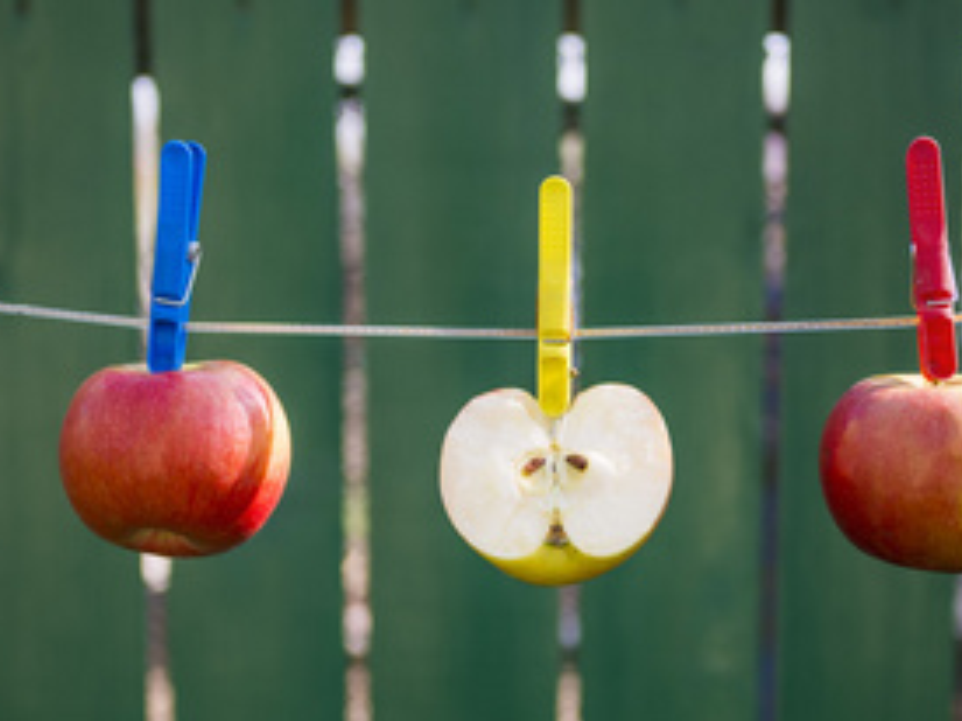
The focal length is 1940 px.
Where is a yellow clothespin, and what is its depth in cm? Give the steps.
Pixel: (554, 299)
Endpoints: (554, 418), (557, 176)
Size in the image = sqrt((557 - 554)^2 + (418 - 176)^2) = 242 px
Physical size: about 7.4 cm
Depth = focal length * physical size / size in the image = 1940 * 7.4 / 242 = 59.3 cm
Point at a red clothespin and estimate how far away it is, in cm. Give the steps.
Pixel: (932, 260)
Endpoints: (925, 138), (939, 379)
Size in the image = sqrt((939 - 925)^2 + (379 - 138)^2) = 241 px
Physical size: about 7.4 cm
Depth = focal length * physical size / size in the image = 1940 * 7.4 / 241 = 59.6 cm
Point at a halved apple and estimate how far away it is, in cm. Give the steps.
Pixel: (557, 481)
Endpoints: (439, 491), (669, 467)
Size in the image = sqrt((669 - 439)^2 + (491 - 467)^2) = 231 px
Physical size: about 7.4 cm
Depth = focal length * physical size / size in the image = 1940 * 7.4 / 231 = 62.1 cm
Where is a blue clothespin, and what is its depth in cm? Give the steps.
Pixel: (176, 253)
Endpoints: (166, 369), (183, 145)
Size in the image = sqrt((183 - 166)^2 + (369 - 145)^2) = 225 px
Physical size: about 6.8 cm
Depth = focal length * physical size / size in the image = 1940 * 6.8 / 225 = 58.6 cm
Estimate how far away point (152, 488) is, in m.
0.60
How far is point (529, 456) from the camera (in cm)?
62.1
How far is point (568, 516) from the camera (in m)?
0.61
